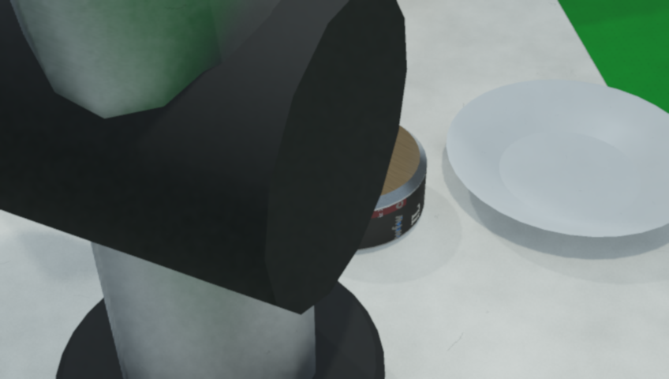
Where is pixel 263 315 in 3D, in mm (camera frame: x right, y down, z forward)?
(-25, 44, 322)

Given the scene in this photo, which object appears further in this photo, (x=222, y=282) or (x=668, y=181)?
(x=668, y=181)

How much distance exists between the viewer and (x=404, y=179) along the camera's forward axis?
18.67 inches

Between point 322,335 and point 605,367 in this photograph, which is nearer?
point 322,335

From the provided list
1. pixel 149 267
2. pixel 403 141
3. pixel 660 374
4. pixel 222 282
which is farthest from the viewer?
pixel 403 141

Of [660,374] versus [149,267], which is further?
[660,374]

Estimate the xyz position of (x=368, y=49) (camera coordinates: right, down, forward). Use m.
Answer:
(0.010, -0.042, 0.280)

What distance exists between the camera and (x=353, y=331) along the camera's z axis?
0.397m

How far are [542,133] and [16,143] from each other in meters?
0.359

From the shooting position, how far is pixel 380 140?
0.316 m

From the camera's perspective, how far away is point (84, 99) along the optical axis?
25.4cm

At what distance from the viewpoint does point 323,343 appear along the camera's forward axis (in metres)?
0.391

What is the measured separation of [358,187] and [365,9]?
0.065 m

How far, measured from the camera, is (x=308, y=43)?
243mm

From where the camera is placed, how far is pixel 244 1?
240mm

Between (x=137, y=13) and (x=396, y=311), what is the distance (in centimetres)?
26.0

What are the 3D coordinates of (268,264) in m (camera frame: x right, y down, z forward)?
(-0.018, 0.021, 0.253)

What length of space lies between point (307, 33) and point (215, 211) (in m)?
0.053

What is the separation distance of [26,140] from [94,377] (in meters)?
0.143

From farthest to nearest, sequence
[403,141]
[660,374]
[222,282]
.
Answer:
[403,141] > [660,374] > [222,282]

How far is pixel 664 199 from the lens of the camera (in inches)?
19.49

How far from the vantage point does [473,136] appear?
53.6cm

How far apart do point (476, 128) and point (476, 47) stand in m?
0.115
